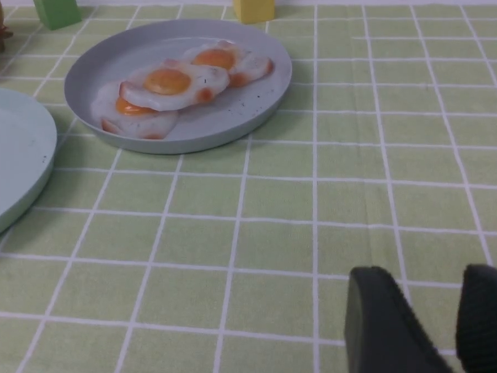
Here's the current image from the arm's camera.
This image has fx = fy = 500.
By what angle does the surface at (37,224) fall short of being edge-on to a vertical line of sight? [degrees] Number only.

90

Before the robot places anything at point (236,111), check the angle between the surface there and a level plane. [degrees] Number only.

4

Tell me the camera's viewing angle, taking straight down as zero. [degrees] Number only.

46

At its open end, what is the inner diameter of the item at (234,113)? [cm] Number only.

18

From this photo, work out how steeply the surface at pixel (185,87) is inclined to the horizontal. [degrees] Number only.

2

